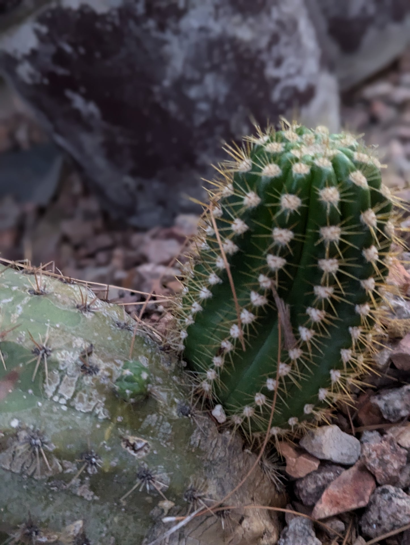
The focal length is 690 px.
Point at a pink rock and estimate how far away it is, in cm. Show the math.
Position in the image: (346, 492)
Endpoints: (313, 517), (370, 473)
Apparent span = √((370 − 313)² + (517 − 473)²) = 72 px
Real span ≈ 3.0 cm
Depth = focal length × real span ÷ apparent span = 690 × 3.0 ÷ 72 = 28.8 cm
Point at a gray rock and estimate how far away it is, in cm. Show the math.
Position in the image: (332, 444)
Endpoints: (303, 437), (359, 452)
Apparent span = √((359 − 303)² + (452 − 437)²) = 58 px
Real span ≈ 2.5 cm
Depth = focal length × real span ÷ apparent span = 690 × 2.5 ÷ 58 = 29.7 cm
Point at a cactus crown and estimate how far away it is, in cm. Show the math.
Position in the image: (287, 276)
Endpoints: (254, 431), (319, 128)
Apparent span = √((319 − 254)² + (431 − 128)²) = 310 px
Real span ≈ 11.8 cm
Depth = focal length × real span ÷ apparent span = 690 × 11.8 ÷ 310 = 26.3 cm
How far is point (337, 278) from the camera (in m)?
0.26
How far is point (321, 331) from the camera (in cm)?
26.3
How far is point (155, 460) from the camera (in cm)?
27.1
